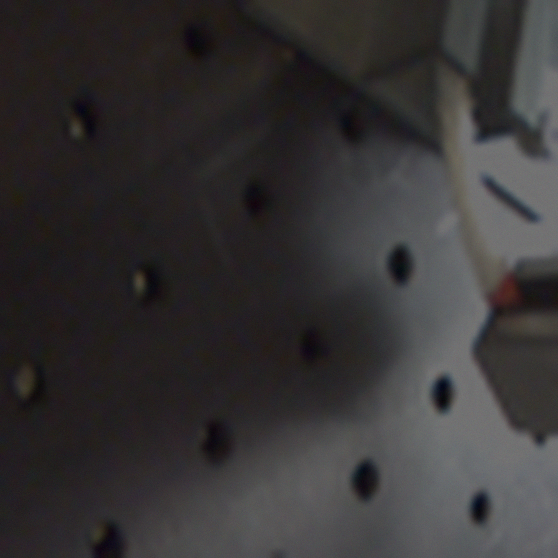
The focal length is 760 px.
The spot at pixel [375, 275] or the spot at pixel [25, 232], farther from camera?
The spot at pixel [375, 275].
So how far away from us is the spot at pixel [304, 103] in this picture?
14.6 centimeters.
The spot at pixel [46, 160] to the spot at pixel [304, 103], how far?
5.1 centimeters.
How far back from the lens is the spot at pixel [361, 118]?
15.4 centimeters.
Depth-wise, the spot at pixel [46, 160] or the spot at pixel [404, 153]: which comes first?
The spot at pixel [46, 160].
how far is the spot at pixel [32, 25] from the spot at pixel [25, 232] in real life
2.6 centimeters.
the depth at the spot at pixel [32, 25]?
11.9 centimeters.
